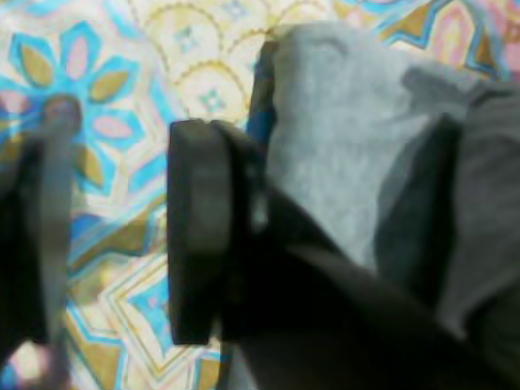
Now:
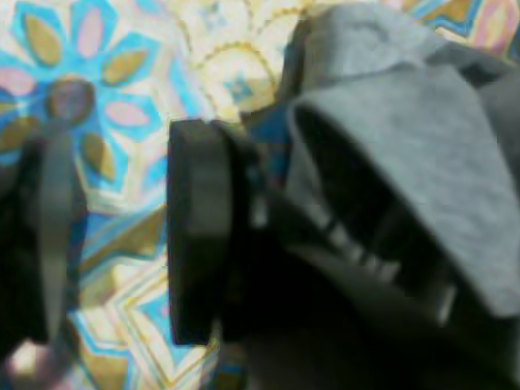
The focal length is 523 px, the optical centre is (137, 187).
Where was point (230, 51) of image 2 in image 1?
[203, 69]
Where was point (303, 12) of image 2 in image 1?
[269, 33]
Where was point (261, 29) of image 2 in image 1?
[231, 48]
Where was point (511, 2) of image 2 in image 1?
[465, 15]
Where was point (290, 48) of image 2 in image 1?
[259, 65]
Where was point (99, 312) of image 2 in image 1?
[92, 304]
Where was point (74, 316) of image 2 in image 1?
[69, 308]
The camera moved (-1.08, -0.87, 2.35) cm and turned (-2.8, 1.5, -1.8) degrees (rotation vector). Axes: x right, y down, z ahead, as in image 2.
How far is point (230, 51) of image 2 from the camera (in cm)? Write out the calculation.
Same point in image 1: (203, 69)
Lens distortion: small
Corrected for the turn = (203, 69) rotated by (2.8, -1.5, 1.8) degrees = (194, 44)
Parallax in x = 194 - 230 = -36 px
Pixels from centre = 194 - 137 = 57 px
Depth = (focal length * move right - pixels from centre * move ahead) / parallax = (523 * (-1.08) - 57 * 2.35) / (-36) = (-564.84 - 133.95) / (-36) = -698.79 / (-36) = 19.4 cm
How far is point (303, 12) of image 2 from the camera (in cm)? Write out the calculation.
Same point in image 1: (269, 33)
Lens distortion: small
Corrected for the turn = (269, 33) rotated by (2.8, -1.5, 1.8) degrees = (262, 10)
Parallax in x = 262 - 303 = -41 px
Pixels from centre = 262 - 137 = 125 px
Depth = (focal length * move right - pixels from centre * move ahead) / parallax = (523 * (-1.08) - 125 * 2.35) / (-41) = (-564.84 - 293.75) / (-41) = -858.59 / (-41) = 20.9 cm
